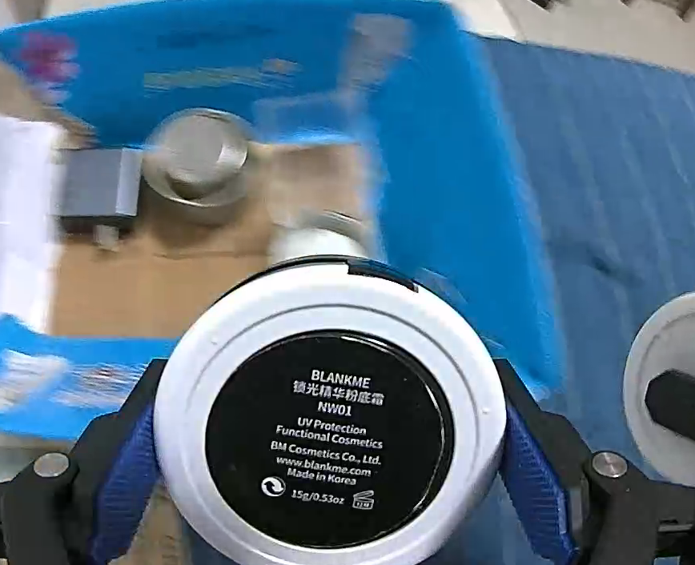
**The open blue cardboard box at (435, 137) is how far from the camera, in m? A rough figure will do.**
0.30 meters.

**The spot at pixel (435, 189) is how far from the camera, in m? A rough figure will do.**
0.30 meters.

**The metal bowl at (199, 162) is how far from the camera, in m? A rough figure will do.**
0.29 meters.

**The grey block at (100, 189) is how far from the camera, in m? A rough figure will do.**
0.30 meters.

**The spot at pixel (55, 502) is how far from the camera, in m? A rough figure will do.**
0.06 meters.

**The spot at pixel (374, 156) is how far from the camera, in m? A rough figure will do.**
0.35 meters.

